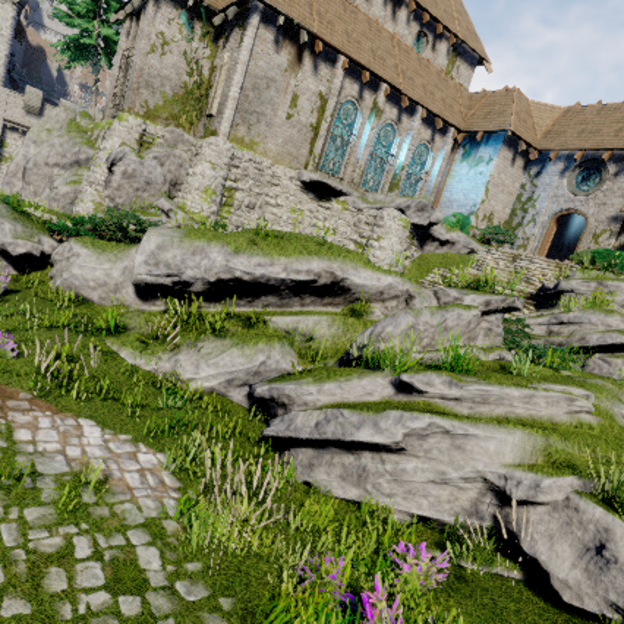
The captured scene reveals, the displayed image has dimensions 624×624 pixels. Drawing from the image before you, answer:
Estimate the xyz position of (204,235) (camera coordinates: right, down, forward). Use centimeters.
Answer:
(-278, -194, 1168)

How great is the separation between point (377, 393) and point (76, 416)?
16.3ft

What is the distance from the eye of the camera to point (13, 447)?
18.9ft

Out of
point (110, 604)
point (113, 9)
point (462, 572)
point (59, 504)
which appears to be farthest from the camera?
point (113, 9)

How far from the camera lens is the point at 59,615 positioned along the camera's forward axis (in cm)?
372

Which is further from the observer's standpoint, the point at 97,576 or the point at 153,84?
the point at 153,84

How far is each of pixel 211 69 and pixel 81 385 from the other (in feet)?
64.3

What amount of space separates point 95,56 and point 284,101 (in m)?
15.3

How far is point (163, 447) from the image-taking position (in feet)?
23.4

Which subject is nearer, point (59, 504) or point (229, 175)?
point (59, 504)

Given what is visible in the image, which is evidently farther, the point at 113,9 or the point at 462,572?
the point at 113,9

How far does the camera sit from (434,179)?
29.0 metres

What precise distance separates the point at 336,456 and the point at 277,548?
78.6 inches

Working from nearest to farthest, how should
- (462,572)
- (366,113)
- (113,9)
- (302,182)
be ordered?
1. (462,572)
2. (302,182)
3. (366,113)
4. (113,9)

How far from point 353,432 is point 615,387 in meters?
5.02

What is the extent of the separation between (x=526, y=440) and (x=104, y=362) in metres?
7.61

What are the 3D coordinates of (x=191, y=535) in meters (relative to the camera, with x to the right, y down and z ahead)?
(-1.45, 2.65, 5.35)

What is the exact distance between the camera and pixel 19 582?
3.89m

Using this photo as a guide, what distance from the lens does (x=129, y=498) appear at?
221 inches

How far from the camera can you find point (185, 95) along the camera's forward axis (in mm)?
22074

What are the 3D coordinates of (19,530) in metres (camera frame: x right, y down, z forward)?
(-3.02, 2.26, 4.45)

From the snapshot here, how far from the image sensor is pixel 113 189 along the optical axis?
63.8 feet

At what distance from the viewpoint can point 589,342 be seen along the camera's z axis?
1579cm
